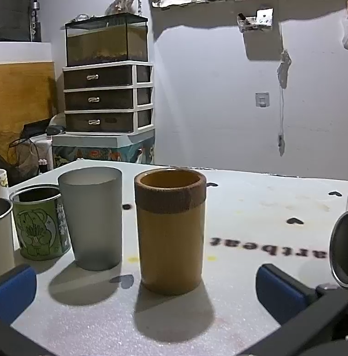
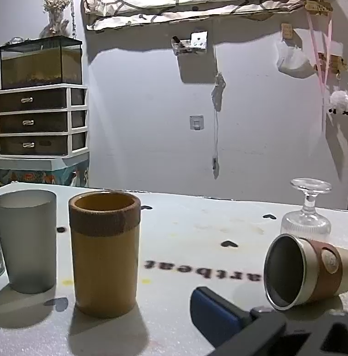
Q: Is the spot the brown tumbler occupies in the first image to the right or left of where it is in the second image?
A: right
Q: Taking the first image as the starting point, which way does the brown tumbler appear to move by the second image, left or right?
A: left
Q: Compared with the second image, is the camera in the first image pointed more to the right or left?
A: left
